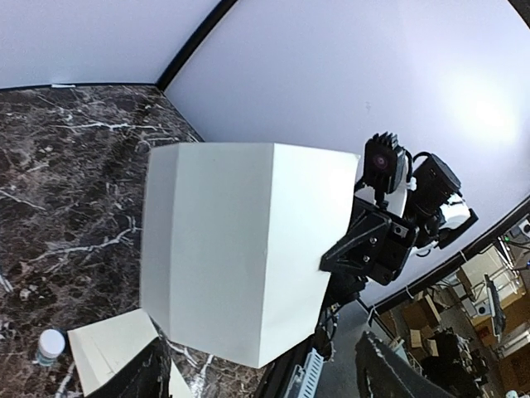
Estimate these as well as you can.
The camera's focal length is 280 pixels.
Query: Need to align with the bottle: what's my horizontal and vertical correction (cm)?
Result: You'd go 18.2 cm left and 10.1 cm down.
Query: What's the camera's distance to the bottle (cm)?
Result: Somewhere near 18.1 cm.
